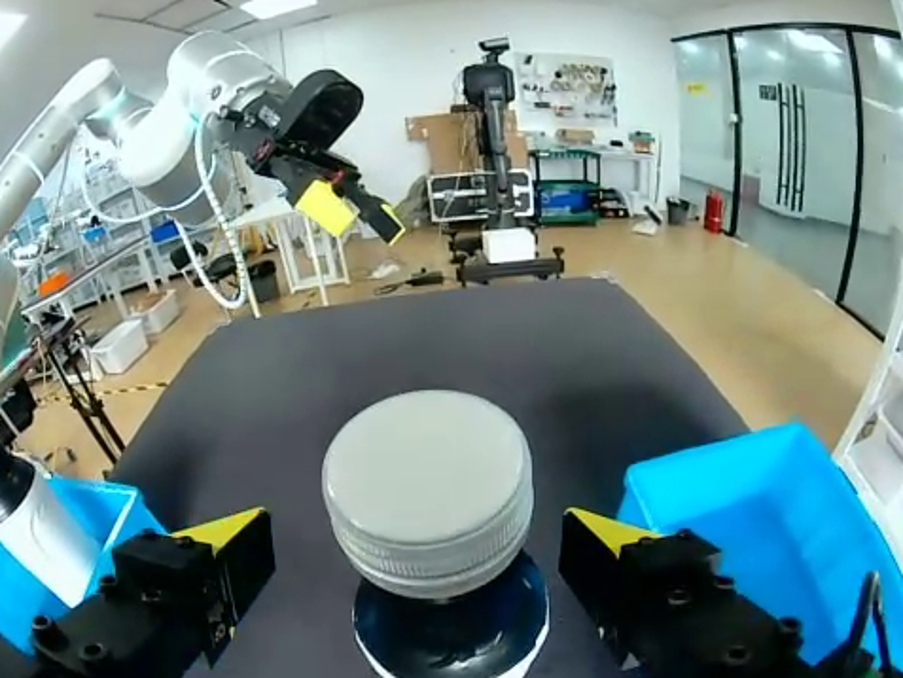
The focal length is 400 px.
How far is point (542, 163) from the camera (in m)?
3.431
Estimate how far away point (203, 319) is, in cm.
255.8
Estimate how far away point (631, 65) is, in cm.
295.0
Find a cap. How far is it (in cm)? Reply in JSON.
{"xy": [428, 468], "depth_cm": 7.2}
